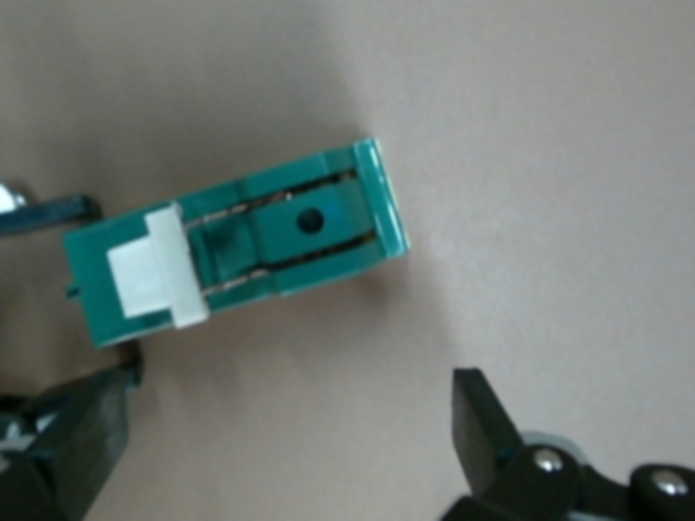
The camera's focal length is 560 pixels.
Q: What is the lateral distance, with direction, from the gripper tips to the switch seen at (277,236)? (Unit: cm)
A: 0.4 centimeters left
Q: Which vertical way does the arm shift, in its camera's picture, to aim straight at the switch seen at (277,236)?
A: up
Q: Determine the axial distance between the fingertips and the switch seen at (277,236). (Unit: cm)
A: ~2.3 centimeters
